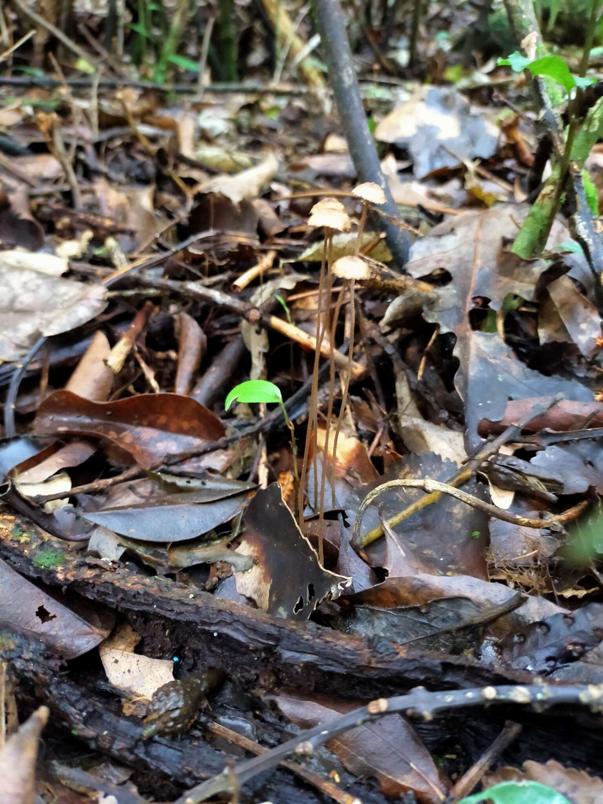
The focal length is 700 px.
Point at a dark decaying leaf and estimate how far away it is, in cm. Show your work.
Pixel: (494, 285)
Opposite edges: (467, 212), (501, 415)
Apparent size = √((501 − 467)² + (415 − 212)²) = 206 px
True size ≈ 7.2 cm
Distance from the camera = focal length × true size ÷ apparent size = 700 × 7.2 ÷ 206 = 24.5 cm
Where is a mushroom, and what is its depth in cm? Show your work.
Pixel: (330, 223)
Opposite edges: (321, 561), (330, 198)
Apparent size = √((330 − 321)² + (561 − 198)²) = 363 px
True size ≈ 9.0 cm
Distance from the camera = focal length × true size ÷ apparent size = 700 × 9.0 ÷ 363 = 17.4 cm
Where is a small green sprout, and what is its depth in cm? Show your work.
Pixel: (264, 397)
Opposite edges: (244, 382), (296, 476)
Apparent size = √((296 − 244)² + (476 − 382)²) = 107 px
True size ≈ 3.0 cm
Distance from the camera = focal length × true size ÷ apparent size = 700 × 3.0 ÷ 107 = 19.6 cm
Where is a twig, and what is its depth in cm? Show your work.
Pixel: (468, 500)
Opposite edges: (365, 497), (579, 514)
Apparent size = √((579 − 365)² + (514 − 497)²) = 215 px
True size ≈ 5.8 cm
Distance from the camera = focal length × true size ÷ apparent size = 700 × 5.8 ÷ 215 = 18.9 cm
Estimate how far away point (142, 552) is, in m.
0.20
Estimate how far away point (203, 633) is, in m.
0.17
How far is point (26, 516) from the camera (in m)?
0.21
